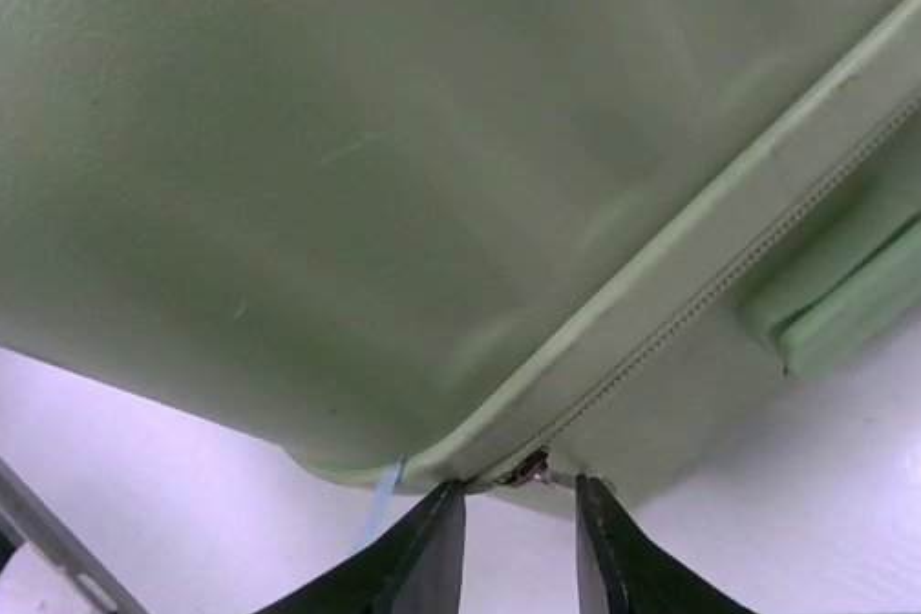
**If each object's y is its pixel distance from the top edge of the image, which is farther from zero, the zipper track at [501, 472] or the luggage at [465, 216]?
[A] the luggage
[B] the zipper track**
B

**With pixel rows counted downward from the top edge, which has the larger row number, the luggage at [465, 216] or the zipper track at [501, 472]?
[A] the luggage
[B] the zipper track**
B

